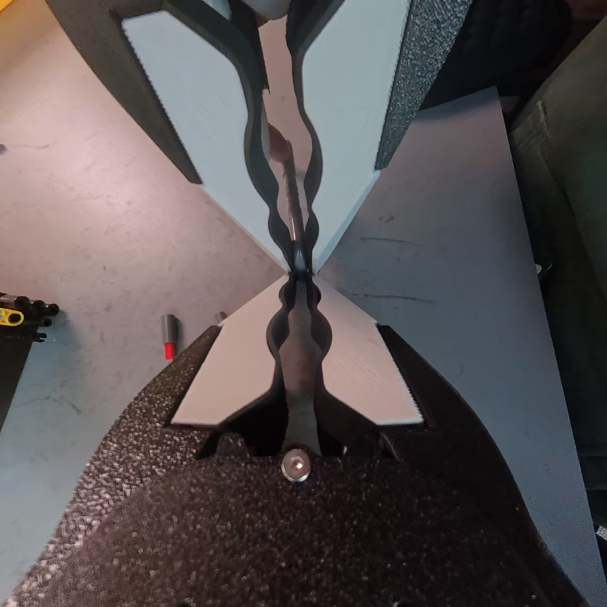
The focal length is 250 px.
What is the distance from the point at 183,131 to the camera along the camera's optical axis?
0.074 meters

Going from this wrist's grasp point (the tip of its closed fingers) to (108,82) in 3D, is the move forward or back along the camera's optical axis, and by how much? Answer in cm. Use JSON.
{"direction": "back", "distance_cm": 8.7}

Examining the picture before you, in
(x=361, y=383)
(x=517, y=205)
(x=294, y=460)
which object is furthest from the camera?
(x=517, y=205)

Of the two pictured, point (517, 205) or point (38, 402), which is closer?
point (38, 402)

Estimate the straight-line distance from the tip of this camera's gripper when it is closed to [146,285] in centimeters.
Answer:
9.5

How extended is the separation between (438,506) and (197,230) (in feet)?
0.559

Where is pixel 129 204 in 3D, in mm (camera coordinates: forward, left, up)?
(167, 114, 65)

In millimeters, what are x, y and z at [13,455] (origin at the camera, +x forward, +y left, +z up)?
(132, 150, -79)

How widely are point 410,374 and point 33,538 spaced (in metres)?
0.193

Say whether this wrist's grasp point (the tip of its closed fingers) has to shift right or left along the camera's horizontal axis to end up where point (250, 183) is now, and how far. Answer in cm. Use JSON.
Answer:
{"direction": "left", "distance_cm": 1.8}

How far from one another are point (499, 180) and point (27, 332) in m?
0.295

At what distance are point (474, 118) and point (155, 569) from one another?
268 mm

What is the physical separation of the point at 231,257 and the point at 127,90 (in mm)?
96

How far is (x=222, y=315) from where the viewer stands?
0.144 m

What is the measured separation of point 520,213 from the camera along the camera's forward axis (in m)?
0.165

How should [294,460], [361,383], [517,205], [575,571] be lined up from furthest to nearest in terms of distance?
[517,205] → [575,571] → [361,383] → [294,460]

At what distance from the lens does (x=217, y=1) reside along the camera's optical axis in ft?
0.208

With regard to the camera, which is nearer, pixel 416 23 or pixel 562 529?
pixel 416 23

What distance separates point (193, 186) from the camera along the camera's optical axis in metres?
0.170

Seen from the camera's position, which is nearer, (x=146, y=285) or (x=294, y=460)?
(x=294, y=460)

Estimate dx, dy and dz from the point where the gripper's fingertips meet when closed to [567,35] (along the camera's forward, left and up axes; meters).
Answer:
(0.034, -0.193, 0.182)

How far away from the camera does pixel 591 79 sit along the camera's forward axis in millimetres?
147

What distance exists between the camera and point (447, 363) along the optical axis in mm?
143

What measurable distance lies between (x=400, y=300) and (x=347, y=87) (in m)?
0.111

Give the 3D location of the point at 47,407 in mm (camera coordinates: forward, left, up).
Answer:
(137, 138, -56)

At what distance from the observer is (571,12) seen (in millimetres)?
185

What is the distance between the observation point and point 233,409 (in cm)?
6.6
